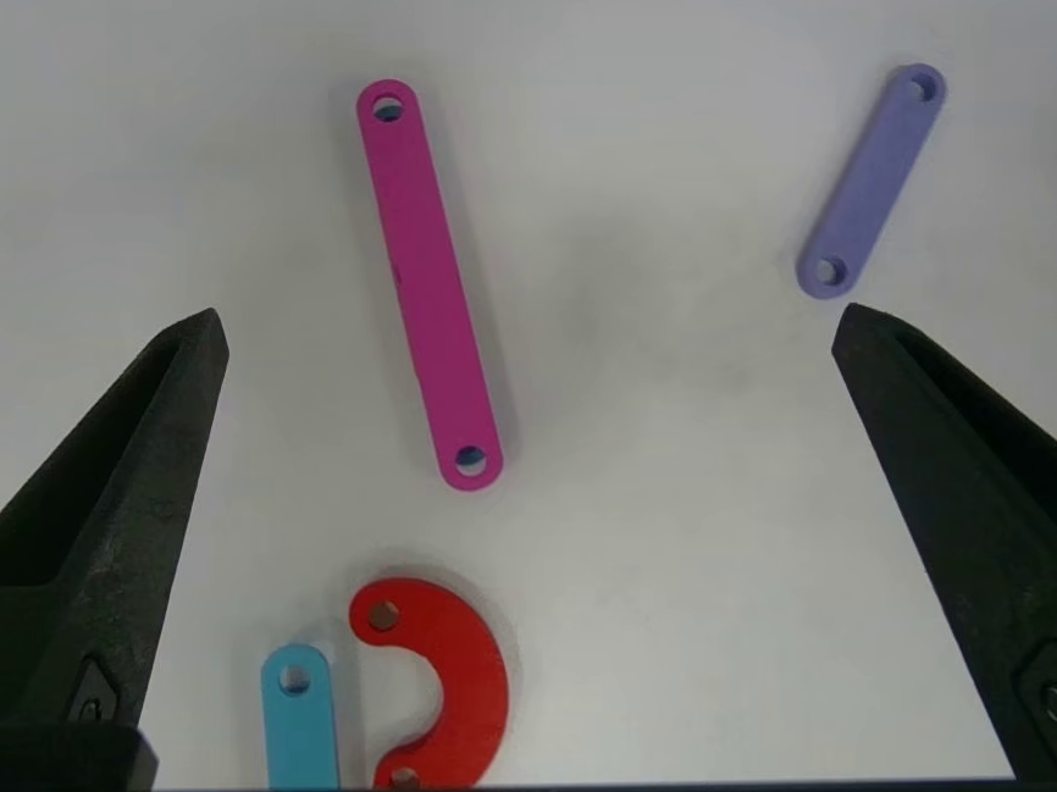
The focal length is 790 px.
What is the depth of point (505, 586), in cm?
24.8
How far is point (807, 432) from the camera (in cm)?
25.6
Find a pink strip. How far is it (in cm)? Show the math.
Location: (432, 304)
Endpoints: (380, 81), (476, 488)
Span in the image = √((476 - 380)² + (488 - 81)²) = 418 px
True span ≈ 13.1 cm
Depth = focal length × true span / span in the image = 790 × 13.1 / 418 = 24.8 cm
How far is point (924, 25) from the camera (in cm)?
27.3
